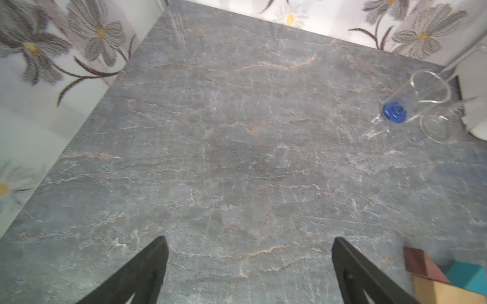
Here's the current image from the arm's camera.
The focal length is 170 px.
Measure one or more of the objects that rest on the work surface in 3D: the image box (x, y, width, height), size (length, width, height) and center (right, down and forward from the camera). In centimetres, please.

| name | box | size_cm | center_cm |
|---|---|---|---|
| brown block | [404, 247, 46, 37] | [3.7, 1.9, 3.0] | [22.7, 13.8, 21.4] |

